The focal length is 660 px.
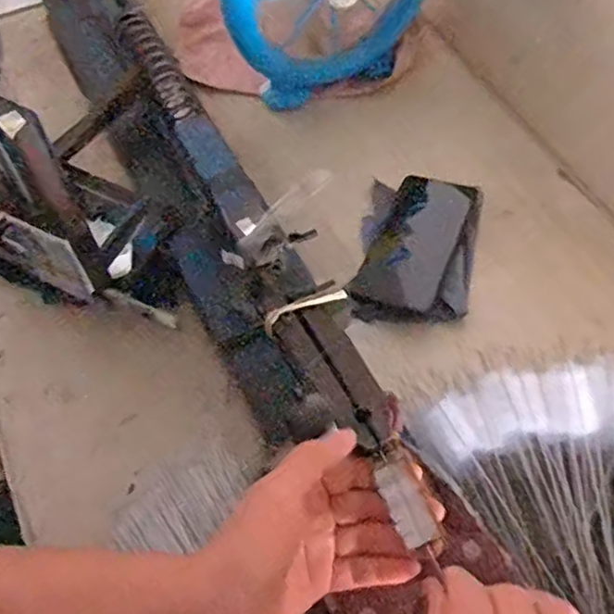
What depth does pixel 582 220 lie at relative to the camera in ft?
2.22

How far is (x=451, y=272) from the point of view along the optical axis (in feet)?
2.04

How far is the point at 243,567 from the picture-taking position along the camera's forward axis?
342mm

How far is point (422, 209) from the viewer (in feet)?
2.15

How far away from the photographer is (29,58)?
2.679ft

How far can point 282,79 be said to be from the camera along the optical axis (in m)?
0.74

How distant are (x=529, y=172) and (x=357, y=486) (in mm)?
449

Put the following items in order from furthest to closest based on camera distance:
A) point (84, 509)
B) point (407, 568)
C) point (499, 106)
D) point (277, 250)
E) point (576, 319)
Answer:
1. point (499, 106)
2. point (576, 319)
3. point (84, 509)
4. point (277, 250)
5. point (407, 568)

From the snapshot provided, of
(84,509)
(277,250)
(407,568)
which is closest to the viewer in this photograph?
(407,568)

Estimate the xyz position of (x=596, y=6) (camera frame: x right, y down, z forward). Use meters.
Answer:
(0.276, -0.286, 0.620)

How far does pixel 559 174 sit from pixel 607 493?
36.5cm

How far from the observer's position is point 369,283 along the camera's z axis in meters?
0.61

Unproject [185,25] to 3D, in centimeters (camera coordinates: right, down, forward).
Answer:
(-15.3, -35.5, 81.3)

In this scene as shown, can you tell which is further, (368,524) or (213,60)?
(213,60)

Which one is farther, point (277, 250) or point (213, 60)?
point (213, 60)

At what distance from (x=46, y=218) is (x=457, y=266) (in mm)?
365

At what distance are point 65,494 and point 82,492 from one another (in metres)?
0.01

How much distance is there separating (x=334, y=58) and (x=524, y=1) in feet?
0.69

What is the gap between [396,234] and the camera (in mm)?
646

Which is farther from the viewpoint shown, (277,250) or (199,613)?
(277,250)

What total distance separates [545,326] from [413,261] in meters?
0.14

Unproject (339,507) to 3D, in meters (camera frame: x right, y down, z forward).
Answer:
(0.019, 0.117, 0.393)

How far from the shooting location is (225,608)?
34.2cm
